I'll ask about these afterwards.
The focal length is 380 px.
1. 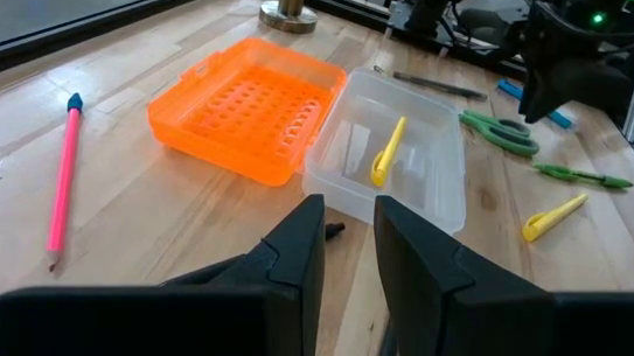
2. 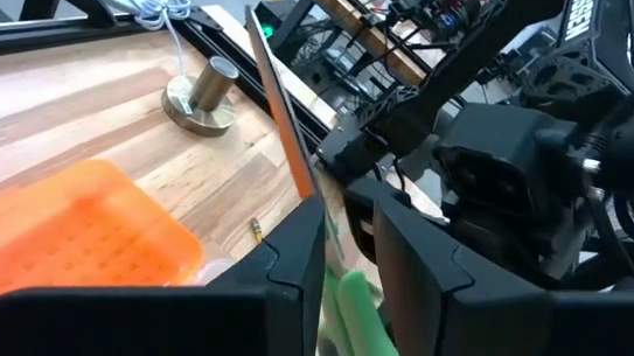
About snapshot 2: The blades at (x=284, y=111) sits 1.7 inches from the gripper's fingertips.
